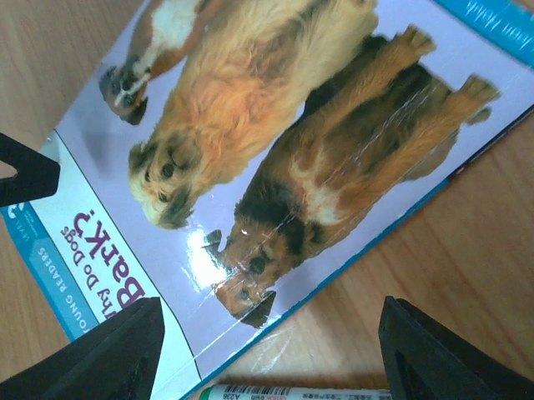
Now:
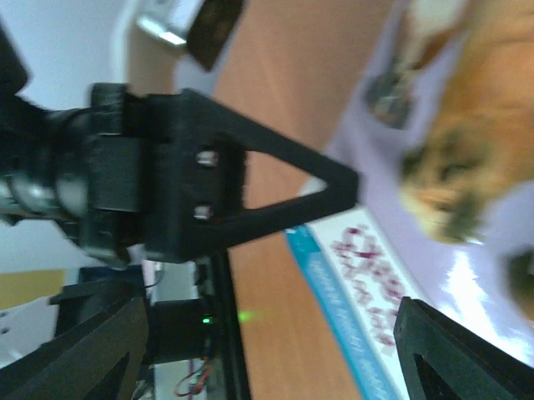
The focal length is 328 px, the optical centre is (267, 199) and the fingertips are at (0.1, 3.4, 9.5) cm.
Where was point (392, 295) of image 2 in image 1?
[118, 275]
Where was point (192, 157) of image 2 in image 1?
out of view
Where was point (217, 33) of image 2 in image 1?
out of view
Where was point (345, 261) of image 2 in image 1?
[77, 247]
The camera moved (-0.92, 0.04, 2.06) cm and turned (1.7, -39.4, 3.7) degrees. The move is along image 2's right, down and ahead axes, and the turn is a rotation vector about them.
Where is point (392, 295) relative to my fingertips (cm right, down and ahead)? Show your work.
In image 1: (118, 275)
Lens distortion: small, but the parallax is too slight for a reliable depth
Estimated depth: about 14.1 cm
Right of the camera = (x - centre x) * depth / focal length = (392 - 267) * 14.1 / 328 = 5.4 cm
Down from the camera = (y - centre y) * depth / focal length = (295 - 199) * 14.1 / 328 = 4.1 cm
Offset = (right, down, depth) - fingertips = (5.4, 4.1, 14.1) - (0.1, 3.4, 9.5) = (5.3, 0.7, 4.6) cm
Between the fingers? no
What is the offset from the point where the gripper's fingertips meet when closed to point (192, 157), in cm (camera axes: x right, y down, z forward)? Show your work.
In image 1: out of view, so can't triangulate
Estimated depth: about 12.0 cm
Right of the camera = (x - centre x) * depth / focal length = (192 - 267) * 12.0 / 328 = -2.7 cm
Down from the camera = (y - centre y) * depth / focal length = (157 - 199) * 12.0 / 328 = -1.5 cm
Offset = (right, down, depth) - fingertips = (-2.7, -1.5, 12.0) - (0.1, 3.4, 9.5) = (-2.8, -4.9, 2.5) cm
Between the fingers? no
